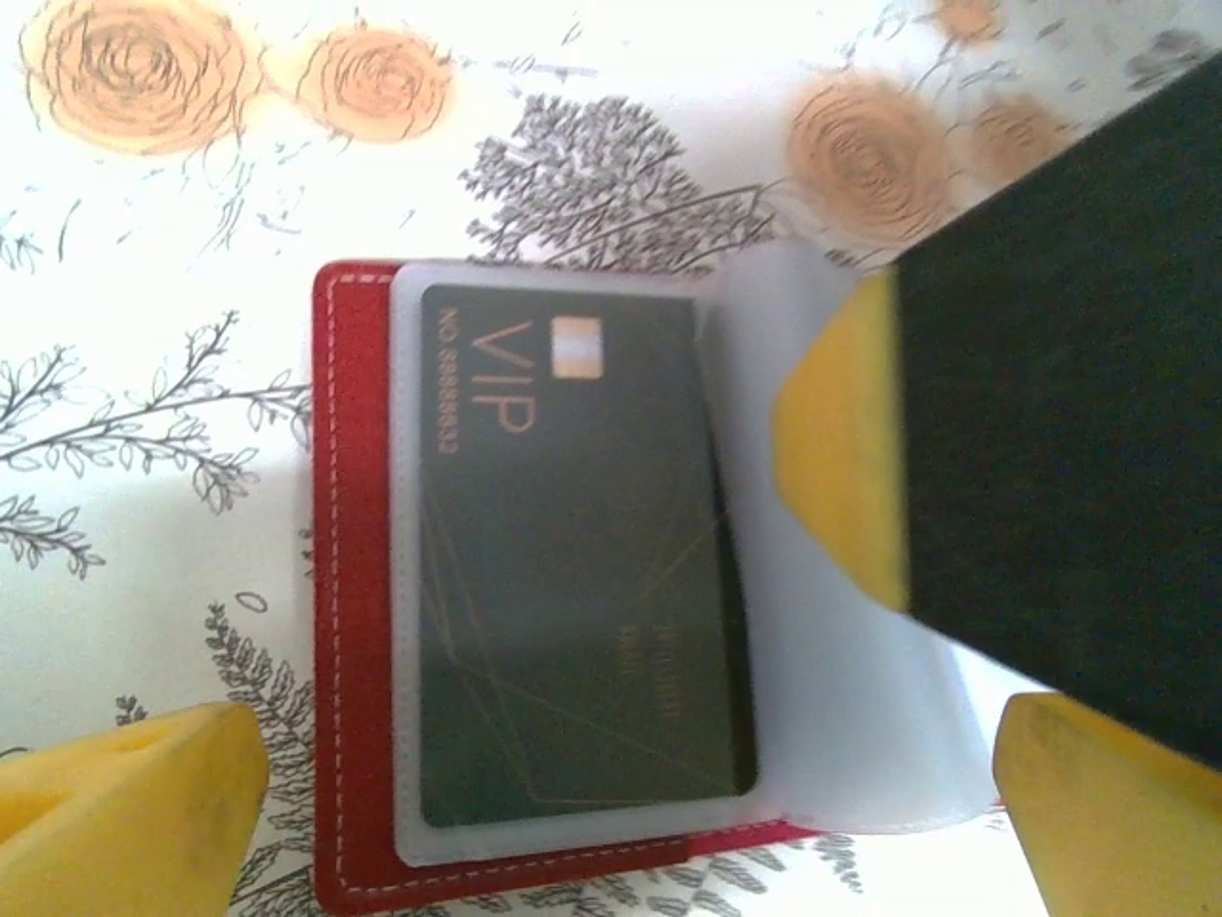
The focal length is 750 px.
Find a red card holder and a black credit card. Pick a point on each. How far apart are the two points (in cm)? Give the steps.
Red card holder: pixel (363, 877), depth ~ 11.0 cm
Black credit card: pixel (587, 686), depth ~ 11.7 cm
Offset in the image plane ~ 4.3 cm
Depth offset = 11.7 - 11.0 = 0.7 cm
Straight-line distance = sqrt(offset in the image plane**2 + depth offset**2) = sqrt(4.3**2 + 0.7**2) = 4.4 cm
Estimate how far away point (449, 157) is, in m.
0.14
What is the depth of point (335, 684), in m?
0.11
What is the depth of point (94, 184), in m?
0.13
